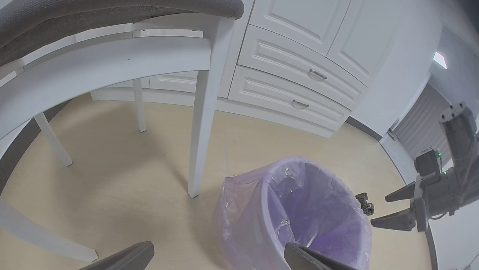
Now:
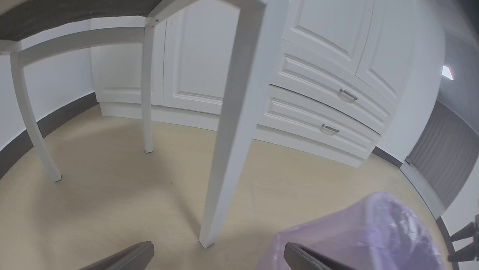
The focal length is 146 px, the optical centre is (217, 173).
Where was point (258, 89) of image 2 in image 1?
[208, 108]
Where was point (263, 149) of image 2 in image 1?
[239, 122]
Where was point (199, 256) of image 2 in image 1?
[188, 204]
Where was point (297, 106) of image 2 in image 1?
[269, 84]
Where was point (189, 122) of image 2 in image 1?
[174, 100]
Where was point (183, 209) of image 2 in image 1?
[175, 173]
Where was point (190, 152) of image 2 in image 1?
[177, 128]
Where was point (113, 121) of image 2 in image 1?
[105, 105]
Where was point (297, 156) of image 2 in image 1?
[269, 127]
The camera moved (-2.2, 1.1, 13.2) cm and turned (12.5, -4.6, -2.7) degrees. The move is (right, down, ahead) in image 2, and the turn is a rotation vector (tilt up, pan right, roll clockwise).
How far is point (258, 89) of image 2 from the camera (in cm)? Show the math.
In image 1: (208, 108)
Lens distortion: too large to triangulate
Estimated depth ≈ 9.6 cm
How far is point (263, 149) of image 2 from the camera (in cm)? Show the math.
In image 1: (239, 122)
Lens distortion: small
With the camera's turn undone = (239, 122) rotated by (-12.5, 4.6, 2.7) degrees = (251, 157)
Parallax in x = 251 - 263 = -12 px
Pixels from centre = 251 - 217 = 34 px
Depth = (focal length * move right - pixels from centre * move ahead) / parallax = (146 * (-2.2) - 34 * 13.2) / (-12) = (-321.2 - 448.8) / (-12) = -770 / (-12) = 64.2 cm
